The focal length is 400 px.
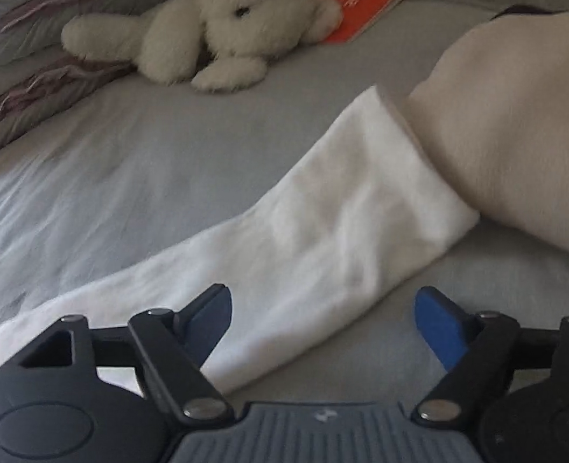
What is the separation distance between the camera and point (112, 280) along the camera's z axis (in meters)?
0.215

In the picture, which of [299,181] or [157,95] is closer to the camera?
[299,181]

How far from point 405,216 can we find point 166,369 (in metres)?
0.131

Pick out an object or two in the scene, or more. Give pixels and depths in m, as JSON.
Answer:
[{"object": "fluffy white plush toy", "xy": [233, 17], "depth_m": 0.351}]

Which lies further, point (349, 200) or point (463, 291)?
point (349, 200)

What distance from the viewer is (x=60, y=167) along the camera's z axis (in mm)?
346

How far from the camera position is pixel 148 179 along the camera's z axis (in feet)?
0.918

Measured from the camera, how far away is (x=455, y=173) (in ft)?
0.515

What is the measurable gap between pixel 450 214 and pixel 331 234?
59mm

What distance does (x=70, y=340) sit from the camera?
8.4 cm

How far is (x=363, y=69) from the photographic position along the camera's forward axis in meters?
0.307

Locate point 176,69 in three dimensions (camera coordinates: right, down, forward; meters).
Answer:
(-0.118, -0.169, 0.390)

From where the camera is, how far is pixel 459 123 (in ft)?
0.507

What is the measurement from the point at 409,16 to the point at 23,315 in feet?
1.410

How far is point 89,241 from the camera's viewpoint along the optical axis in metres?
0.249

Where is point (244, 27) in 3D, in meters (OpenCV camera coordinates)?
(-0.042, -0.193, 0.347)

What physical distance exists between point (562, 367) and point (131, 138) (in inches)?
13.95

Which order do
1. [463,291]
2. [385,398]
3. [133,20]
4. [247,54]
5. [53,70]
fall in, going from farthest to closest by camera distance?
1. [53,70]
2. [133,20]
3. [247,54]
4. [463,291]
5. [385,398]
